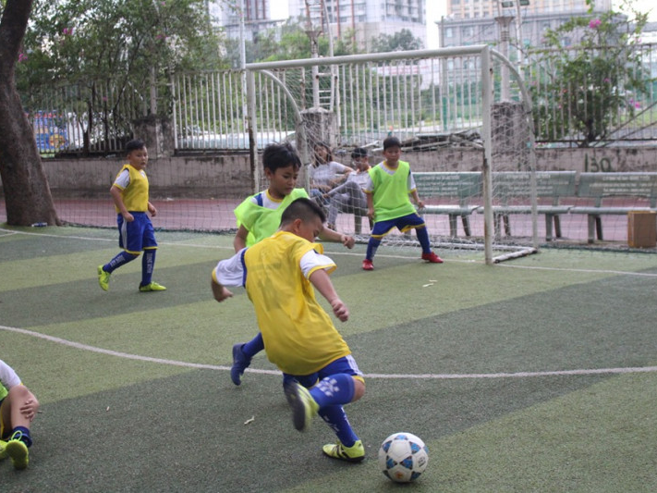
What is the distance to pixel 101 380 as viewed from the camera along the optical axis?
593cm

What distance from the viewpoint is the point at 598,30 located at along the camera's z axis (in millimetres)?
17196

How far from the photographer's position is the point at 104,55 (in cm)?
2150

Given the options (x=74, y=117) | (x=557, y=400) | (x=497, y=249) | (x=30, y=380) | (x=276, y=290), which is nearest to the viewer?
(x=276, y=290)

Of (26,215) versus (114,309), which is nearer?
(114,309)

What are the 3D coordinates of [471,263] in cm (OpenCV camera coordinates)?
(171, 20, 1028)

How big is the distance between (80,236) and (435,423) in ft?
34.5

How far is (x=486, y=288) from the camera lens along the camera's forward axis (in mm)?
8664

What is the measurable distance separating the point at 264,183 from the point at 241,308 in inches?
202

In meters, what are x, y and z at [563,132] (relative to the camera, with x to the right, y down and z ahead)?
(4.49, -2.17, 16.42)

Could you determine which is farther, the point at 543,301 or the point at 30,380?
the point at 543,301

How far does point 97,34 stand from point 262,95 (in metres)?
6.99

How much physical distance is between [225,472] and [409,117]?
30.2ft

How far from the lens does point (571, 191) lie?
12169 mm

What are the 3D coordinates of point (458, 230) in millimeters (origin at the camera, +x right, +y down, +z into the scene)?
(2033, -245, 13417)

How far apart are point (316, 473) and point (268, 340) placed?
0.69 metres

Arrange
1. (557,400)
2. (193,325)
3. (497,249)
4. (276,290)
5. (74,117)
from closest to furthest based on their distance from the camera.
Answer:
(276,290), (557,400), (193,325), (497,249), (74,117)

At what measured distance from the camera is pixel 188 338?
7.07 metres

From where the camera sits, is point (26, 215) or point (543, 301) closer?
point (543, 301)

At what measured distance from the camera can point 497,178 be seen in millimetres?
11563

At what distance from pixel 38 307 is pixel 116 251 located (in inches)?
153

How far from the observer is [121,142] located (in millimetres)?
21100

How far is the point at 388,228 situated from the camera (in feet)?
33.7
